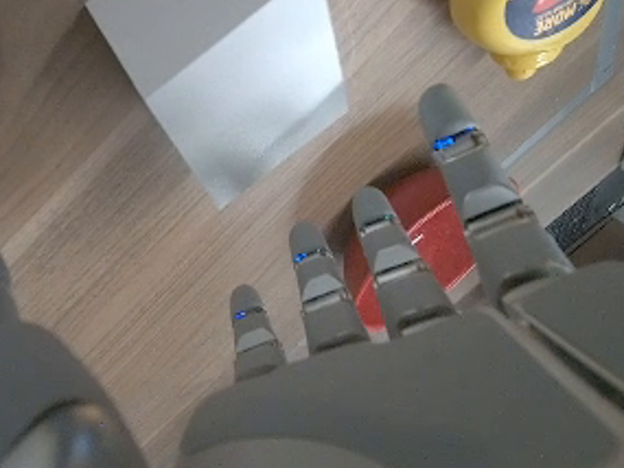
how far apart the surface at (403, 7) and the white cube seen at (222, 44)
Give it in centimetres. Reply in plain English. A string stretched from the surface at (403, 7) to the white cube seen at (222, 44) would measure 17cm.
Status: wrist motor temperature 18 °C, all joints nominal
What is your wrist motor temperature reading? 18 °C
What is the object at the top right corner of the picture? It is a yellow bottle with a dark label, which looks like a mustard bottle.
What's the camera depth reading for the white cube seen at (222, 44)? Give it in centimetres. Reply in plain English. The camera depth at the white cube seen at (222, 44) is 15cm.
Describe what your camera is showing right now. A grey robotic hand is held over a wood-grain surface with a red object beneath its fingers, a white block nearby and a yellow bottle in the upper right.
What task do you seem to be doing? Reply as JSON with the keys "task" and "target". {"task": "reaching over an object, possibly to grasp it", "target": "red object under the fingers"}
Estimate the camera's range to the surface at (276, 110). Give it in centimetres. Reply in plain English. The camera depth at the surface at (276, 110) is 18cm.
In this image, is the surface at (403, 7) over 20cm away from the camera? Yes
